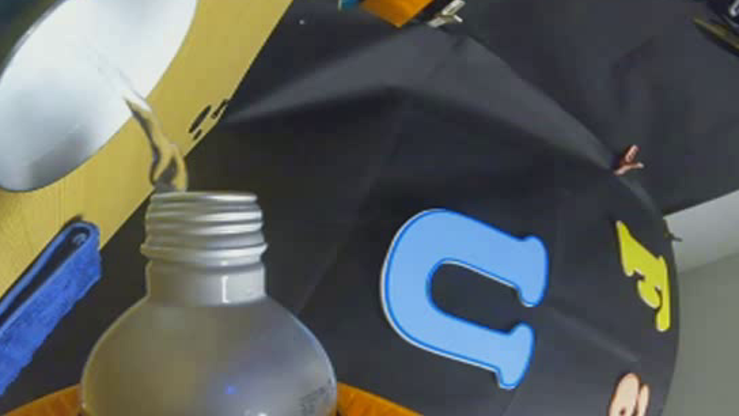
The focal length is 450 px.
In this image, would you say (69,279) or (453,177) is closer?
(69,279)

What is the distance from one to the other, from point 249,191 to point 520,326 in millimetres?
481

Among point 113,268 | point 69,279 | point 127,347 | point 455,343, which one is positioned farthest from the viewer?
point 455,343

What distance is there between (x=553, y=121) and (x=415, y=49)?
0.26 m

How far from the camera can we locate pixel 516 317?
63.5cm

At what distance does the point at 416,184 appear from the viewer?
25.22 inches

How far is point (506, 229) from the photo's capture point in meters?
0.67

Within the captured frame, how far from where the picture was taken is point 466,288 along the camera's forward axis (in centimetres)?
62.6

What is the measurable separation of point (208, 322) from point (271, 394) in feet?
0.07

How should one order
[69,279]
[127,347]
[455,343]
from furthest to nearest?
[455,343]
[69,279]
[127,347]

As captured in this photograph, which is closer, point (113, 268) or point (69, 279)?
point (69, 279)

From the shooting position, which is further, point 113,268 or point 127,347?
point 113,268

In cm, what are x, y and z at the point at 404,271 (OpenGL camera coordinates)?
(5.1, -9.6, -59.4)

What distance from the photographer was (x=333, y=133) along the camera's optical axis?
625 mm

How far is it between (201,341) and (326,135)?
56.9cm

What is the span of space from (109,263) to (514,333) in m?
0.59

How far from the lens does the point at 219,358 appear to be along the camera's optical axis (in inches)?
2.92

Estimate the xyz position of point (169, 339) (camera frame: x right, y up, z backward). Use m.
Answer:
(-0.038, -0.030, -0.074)

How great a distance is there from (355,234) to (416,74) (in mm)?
300

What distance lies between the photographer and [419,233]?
62.3 centimetres

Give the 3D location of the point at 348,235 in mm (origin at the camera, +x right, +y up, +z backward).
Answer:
(-29, -45, -620)

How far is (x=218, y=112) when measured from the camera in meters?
0.55

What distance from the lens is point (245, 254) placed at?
8.6 centimetres
